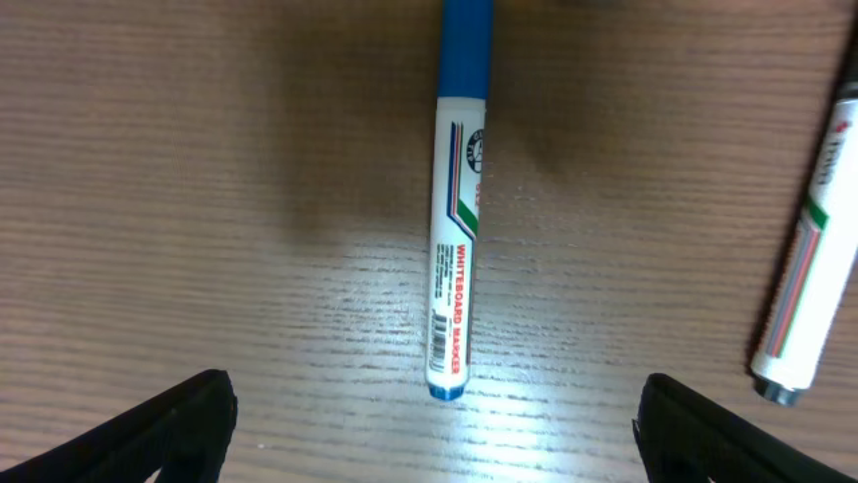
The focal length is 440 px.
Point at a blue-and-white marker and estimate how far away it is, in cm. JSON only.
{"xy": [465, 35], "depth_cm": 12.4}
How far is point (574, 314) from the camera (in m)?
0.156
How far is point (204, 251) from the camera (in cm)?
15.5
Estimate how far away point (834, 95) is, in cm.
13.7
